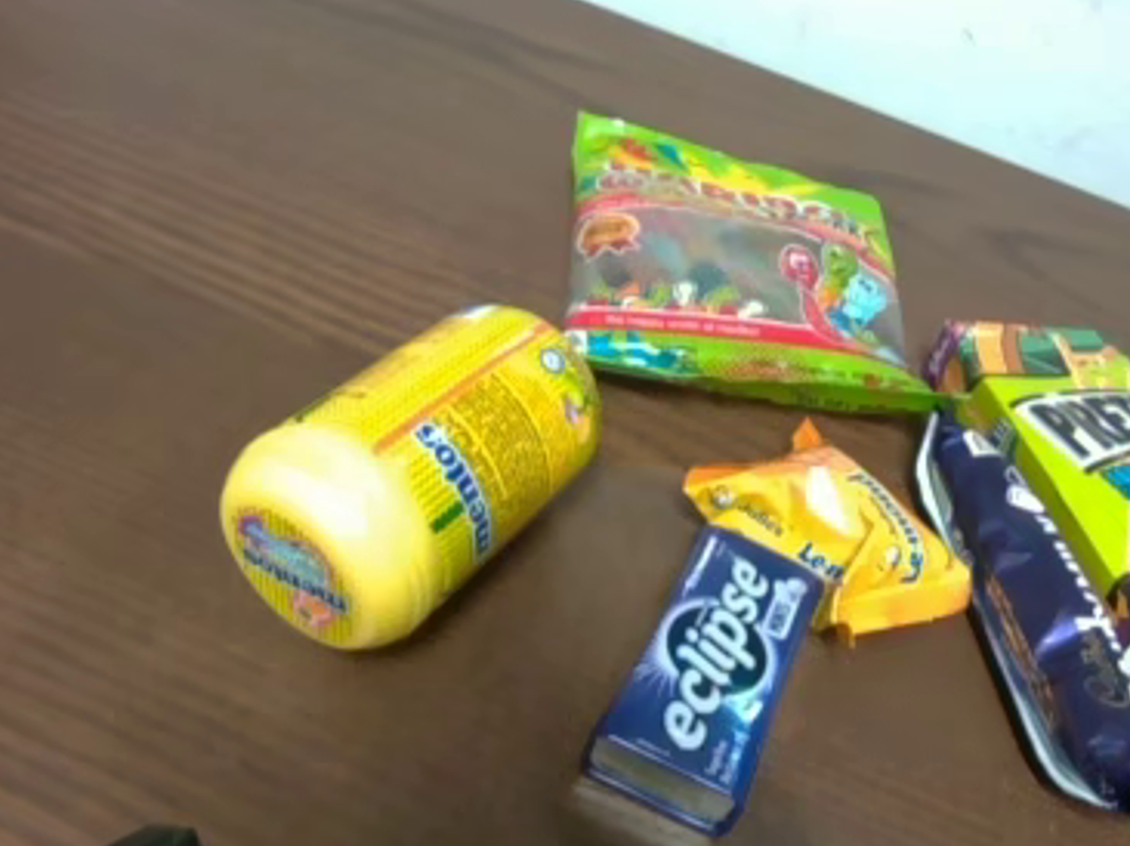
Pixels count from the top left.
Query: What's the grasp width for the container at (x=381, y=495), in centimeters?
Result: 5.2 cm
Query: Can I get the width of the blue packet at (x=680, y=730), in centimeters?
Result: 3.4 cm
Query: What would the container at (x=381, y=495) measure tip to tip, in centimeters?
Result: 9.9 cm
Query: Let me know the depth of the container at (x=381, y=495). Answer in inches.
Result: 8.7 in
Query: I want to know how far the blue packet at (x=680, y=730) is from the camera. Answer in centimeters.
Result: 23.6 cm
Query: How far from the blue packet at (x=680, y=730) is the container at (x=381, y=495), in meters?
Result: 0.087 m
